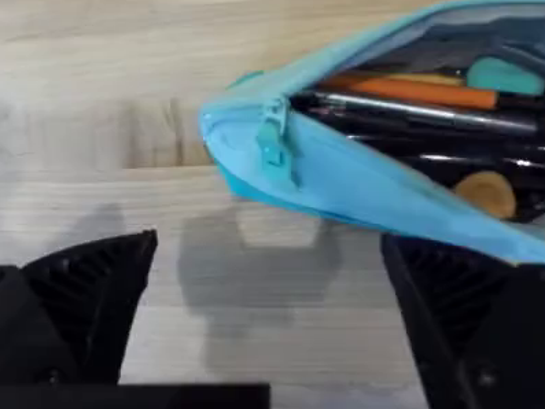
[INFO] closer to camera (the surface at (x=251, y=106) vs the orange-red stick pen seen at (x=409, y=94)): surface at (x=251, y=106)
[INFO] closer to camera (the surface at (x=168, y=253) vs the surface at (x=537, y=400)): surface at (x=537, y=400)
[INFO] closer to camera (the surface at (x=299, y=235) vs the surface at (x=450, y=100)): surface at (x=450, y=100)
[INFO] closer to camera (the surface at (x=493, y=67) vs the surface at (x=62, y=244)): surface at (x=493, y=67)
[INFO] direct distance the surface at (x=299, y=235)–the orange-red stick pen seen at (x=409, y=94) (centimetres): 11
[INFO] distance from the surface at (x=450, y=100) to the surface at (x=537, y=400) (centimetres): 21
